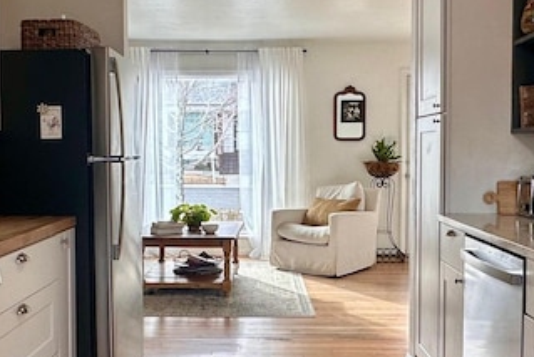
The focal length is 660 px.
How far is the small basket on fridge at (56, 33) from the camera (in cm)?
293.0
